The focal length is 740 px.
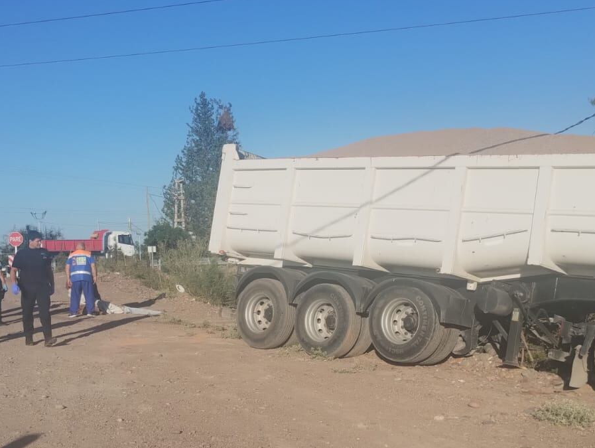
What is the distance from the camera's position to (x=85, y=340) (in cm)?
1255

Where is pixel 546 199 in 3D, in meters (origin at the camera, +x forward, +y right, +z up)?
(8.64, 2.91, 0.28)

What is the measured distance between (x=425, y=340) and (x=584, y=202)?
2.58m

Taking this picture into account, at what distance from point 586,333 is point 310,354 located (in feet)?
12.9

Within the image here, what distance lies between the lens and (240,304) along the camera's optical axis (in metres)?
11.9

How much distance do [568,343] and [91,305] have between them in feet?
35.6

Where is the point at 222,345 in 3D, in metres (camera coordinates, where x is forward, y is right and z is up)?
(11.92, -1.21, -1.97)

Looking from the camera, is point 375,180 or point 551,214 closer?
point 551,214

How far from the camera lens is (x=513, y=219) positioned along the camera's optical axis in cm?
894

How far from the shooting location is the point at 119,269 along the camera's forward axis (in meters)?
29.1

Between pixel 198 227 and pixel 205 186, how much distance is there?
6.44 feet

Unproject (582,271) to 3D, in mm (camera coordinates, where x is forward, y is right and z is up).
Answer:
(8515, 3298, -550)

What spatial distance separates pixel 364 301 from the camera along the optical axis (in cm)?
1009

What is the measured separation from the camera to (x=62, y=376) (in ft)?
30.0

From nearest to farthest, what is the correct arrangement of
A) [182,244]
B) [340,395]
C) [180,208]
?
1. [340,395]
2. [182,244]
3. [180,208]

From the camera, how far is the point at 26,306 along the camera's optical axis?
11.8m

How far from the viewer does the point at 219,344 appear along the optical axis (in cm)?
1208

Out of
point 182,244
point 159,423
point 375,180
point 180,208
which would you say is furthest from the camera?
point 180,208

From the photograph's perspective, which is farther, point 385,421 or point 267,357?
point 267,357

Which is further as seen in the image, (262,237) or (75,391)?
(262,237)

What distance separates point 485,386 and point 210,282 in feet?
34.4

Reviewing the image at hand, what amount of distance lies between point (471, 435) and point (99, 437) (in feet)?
10.7

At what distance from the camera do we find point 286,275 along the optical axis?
1124cm
